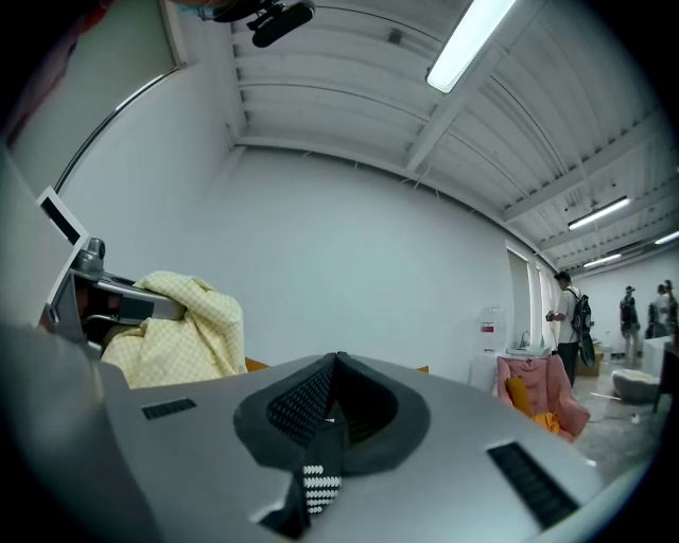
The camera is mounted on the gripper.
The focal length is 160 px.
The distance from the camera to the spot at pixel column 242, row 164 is 1.29 meters.
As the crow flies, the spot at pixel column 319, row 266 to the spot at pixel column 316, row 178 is 0.88 meters.
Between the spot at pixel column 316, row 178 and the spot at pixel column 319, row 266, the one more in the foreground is the spot at pixel column 319, row 266.
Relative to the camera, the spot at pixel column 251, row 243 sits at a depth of 1.15 meters.
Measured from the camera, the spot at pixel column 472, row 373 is 1.18 meters away.
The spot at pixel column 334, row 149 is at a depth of 1.29 meters.
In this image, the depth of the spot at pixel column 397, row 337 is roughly 1.19 meters.
